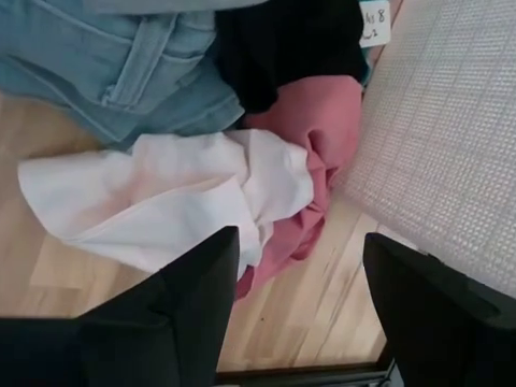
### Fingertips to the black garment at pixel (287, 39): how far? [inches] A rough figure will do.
6 inches

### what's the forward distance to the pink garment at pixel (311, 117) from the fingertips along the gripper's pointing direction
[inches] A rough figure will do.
6 inches

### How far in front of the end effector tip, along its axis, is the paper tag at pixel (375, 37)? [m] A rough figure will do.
0.22 meters

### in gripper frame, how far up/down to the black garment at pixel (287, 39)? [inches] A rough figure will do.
up 3 inches

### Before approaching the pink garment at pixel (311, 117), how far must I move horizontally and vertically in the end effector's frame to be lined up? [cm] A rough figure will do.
right 2 centimeters, up 2 centimeters

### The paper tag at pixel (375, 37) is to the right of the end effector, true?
yep

